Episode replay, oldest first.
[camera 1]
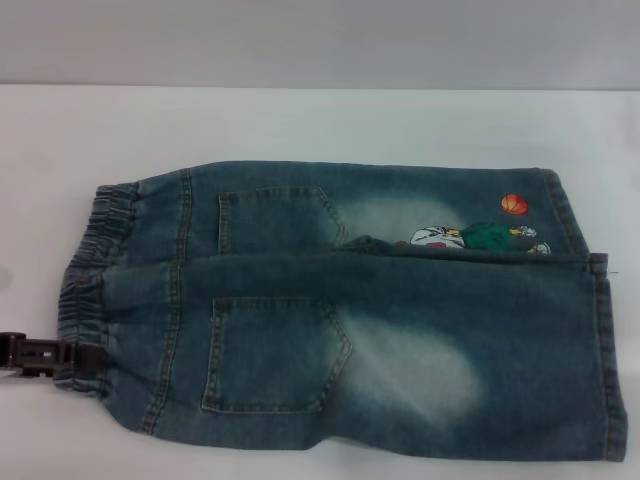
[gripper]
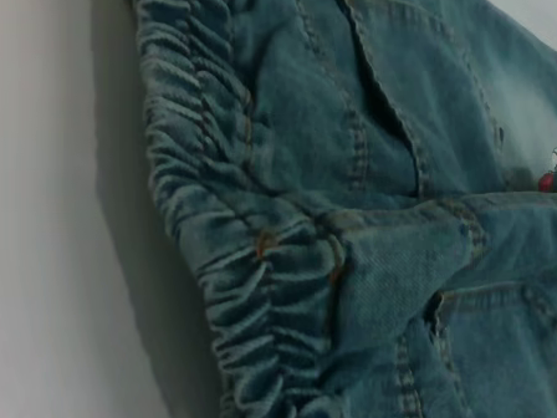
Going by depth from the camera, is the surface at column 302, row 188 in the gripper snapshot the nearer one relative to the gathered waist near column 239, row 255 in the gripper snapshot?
no

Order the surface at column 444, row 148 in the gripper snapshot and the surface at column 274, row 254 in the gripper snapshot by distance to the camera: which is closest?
the surface at column 274, row 254 in the gripper snapshot

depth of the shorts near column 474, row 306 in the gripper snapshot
12.4 inches

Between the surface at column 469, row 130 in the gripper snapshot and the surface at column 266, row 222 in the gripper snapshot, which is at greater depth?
the surface at column 469, row 130 in the gripper snapshot

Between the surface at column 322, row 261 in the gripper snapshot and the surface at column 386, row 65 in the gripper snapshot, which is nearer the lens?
the surface at column 322, row 261 in the gripper snapshot

